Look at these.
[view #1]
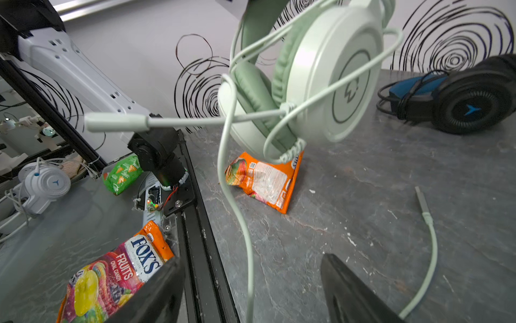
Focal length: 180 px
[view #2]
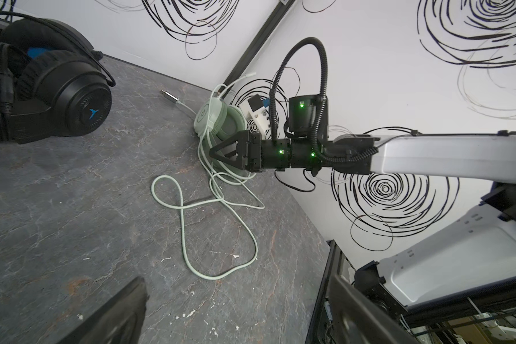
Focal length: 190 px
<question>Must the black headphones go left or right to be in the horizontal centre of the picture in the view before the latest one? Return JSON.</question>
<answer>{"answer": "left"}</answer>
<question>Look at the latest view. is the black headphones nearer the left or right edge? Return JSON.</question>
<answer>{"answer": "left"}</answer>
